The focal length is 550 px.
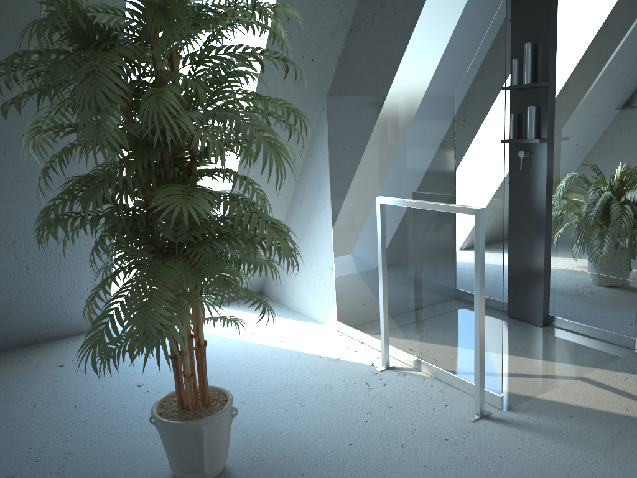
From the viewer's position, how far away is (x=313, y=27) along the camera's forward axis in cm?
270

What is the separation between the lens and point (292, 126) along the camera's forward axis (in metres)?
1.77

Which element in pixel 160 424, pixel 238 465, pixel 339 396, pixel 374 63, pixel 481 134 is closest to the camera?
pixel 160 424

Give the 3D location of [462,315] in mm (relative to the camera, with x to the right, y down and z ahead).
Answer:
(630, 336, 2415)

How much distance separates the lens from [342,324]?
10.7 ft

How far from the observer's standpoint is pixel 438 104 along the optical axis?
235 centimetres

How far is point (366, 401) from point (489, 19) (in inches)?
64.5

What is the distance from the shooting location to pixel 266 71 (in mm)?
2755

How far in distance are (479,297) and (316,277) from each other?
56.9 inches

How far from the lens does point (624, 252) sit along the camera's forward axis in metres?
2.79

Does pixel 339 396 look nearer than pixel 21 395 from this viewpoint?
Yes

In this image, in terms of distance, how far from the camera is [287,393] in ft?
8.37

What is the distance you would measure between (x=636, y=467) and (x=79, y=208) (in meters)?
2.65

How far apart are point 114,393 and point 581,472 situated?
2021 mm

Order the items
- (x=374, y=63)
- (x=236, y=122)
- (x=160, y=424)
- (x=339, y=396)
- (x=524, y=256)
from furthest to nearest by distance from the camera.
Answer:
(x=524, y=256), (x=374, y=63), (x=339, y=396), (x=160, y=424), (x=236, y=122)

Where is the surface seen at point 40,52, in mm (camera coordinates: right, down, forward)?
(-811, -544, 1610)

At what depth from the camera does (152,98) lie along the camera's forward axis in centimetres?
140

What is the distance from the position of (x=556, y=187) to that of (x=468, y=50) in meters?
1.23

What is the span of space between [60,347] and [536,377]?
8.69ft

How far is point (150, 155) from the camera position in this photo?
1743 millimetres

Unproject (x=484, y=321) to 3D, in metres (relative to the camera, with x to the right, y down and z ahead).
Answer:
(0.70, 0.34, 2.31)

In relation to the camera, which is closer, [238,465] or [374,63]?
[238,465]

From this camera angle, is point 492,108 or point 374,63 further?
point 374,63
